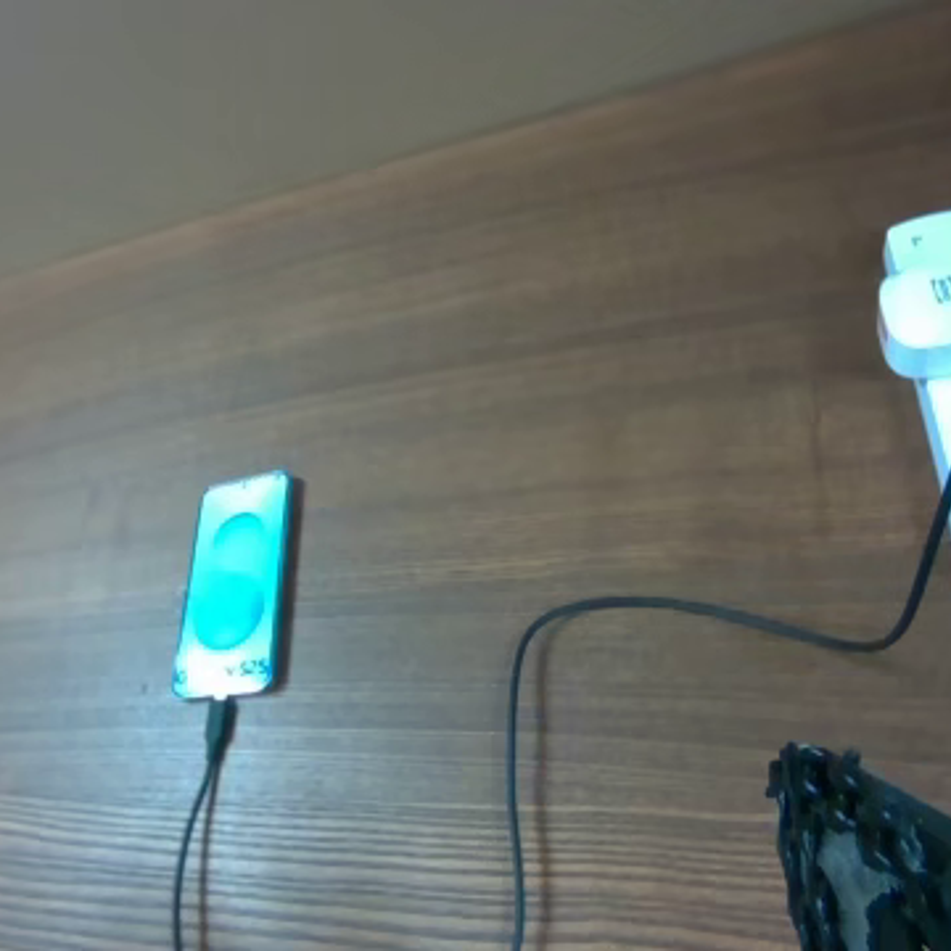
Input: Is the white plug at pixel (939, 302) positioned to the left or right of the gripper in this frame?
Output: The white plug at pixel (939, 302)? right.
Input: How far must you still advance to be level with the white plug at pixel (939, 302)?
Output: About 0.312 metres, forward only.
